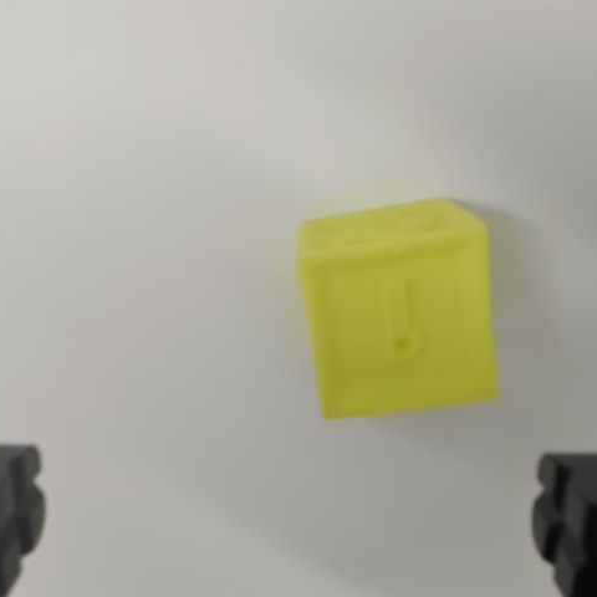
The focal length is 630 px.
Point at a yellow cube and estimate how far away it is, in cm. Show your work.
Pixel: (393, 276)
Opposite edges: (308, 319), (488, 295)
Size in pixels = √((488 - 308)² + (319 - 295)²) = 182 px
Actual size ≈ 5.5 cm
Distance = focal length · actual size / size in pixels = 630 · 5.5 / 182 = 19.0 cm
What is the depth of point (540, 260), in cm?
23.8
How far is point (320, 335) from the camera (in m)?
0.193
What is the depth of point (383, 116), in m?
0.222
